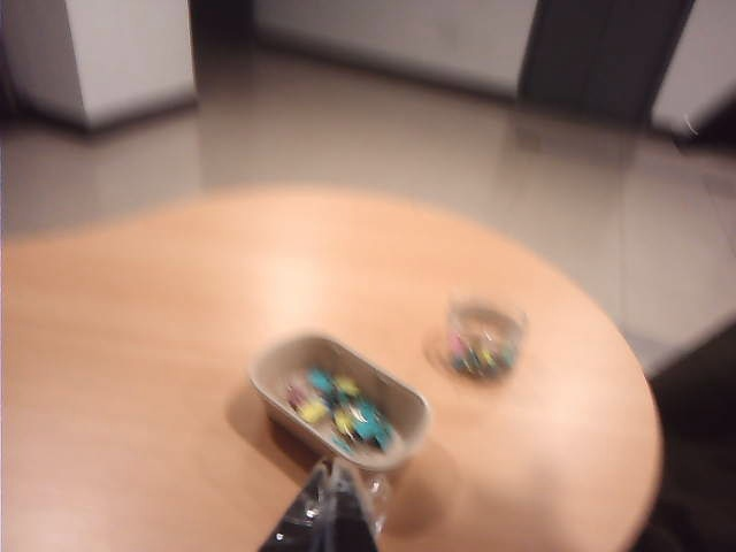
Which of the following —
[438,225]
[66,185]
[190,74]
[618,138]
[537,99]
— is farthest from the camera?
[537,99]

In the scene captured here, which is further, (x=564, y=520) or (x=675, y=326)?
(x=675, y=326)

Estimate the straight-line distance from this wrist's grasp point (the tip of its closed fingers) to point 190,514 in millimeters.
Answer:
403

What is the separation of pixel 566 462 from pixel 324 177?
254.5cm

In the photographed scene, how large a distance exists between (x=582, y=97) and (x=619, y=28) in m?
0.547

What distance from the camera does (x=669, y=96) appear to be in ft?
13.027

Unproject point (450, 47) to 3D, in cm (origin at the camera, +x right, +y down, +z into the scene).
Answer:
(64.5, -204.8, 466.9)

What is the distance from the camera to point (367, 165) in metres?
3.129

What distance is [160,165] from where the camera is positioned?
2829mm

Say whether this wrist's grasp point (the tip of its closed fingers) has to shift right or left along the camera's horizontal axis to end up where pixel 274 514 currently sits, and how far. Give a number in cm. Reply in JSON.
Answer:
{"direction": "left", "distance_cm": 7.8}

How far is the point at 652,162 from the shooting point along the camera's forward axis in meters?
3.720

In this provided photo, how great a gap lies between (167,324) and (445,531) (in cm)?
39.5

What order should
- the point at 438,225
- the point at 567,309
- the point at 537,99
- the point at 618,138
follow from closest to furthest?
the point at 567,309
the point at 438,225
the point at 618,138
the point at 537,99

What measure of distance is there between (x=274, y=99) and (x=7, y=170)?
201.9cm

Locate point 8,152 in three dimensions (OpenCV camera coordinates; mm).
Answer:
(-1948, -661, 2759)

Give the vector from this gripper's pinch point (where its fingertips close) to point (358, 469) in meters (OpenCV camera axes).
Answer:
(-0.008, 0.131, 0.364)

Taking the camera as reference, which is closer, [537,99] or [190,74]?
[190,74]

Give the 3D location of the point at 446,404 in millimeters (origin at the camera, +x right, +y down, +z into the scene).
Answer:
(76, 140, 575)

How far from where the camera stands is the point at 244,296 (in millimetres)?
698

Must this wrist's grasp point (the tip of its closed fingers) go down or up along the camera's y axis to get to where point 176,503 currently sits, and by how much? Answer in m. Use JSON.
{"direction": "down", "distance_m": 0.152}

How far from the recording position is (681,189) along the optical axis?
10.904 feet

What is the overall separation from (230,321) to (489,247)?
1.508 ft

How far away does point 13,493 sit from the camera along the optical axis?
0.431 metres

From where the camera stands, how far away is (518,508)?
18.74 inches

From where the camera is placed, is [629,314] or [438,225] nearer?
[438,225]

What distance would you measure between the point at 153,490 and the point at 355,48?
5.130 m

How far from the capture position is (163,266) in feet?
2.406
